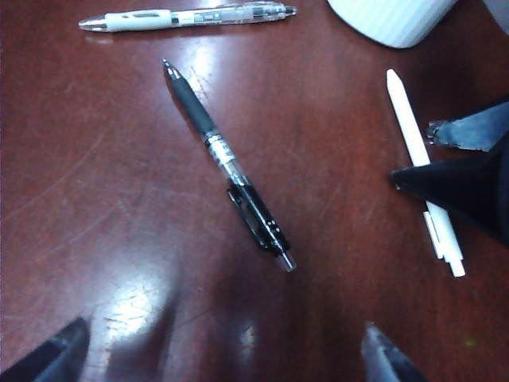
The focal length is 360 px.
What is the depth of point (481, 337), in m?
0.217
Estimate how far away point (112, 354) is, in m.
0.185
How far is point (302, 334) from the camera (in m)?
0.202
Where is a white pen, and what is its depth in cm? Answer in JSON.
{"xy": [444, 240], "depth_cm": 22.8}
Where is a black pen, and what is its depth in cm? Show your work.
Pixel: (255, 214)
Edges: (163, 64), (290, 271)
Apparent size = sqrt((290 - 163)^2 + (271 - 64)^2) = 243 px
Physical size ≈ 15.2 cm
Distance = focal length * physical size / apparent size = 360 * 15.2 / 243 = 22.5 cm
